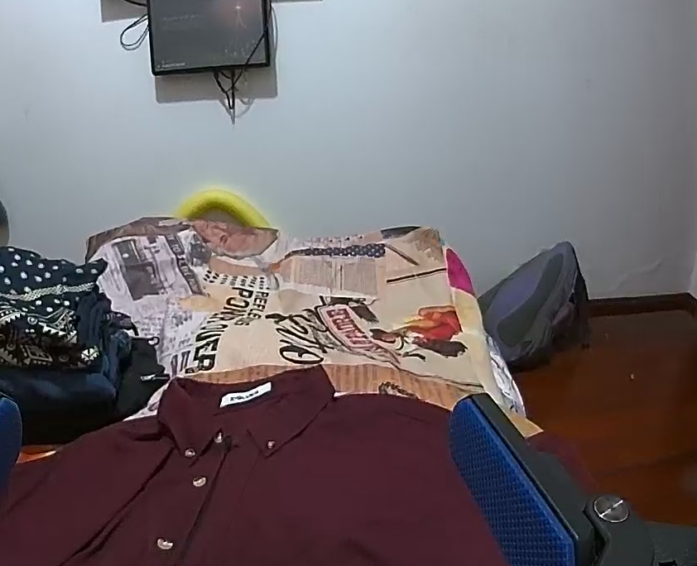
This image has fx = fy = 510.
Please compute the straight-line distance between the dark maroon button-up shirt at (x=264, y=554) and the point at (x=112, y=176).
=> 5.4 feet
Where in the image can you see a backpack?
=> (x=537, y=305)
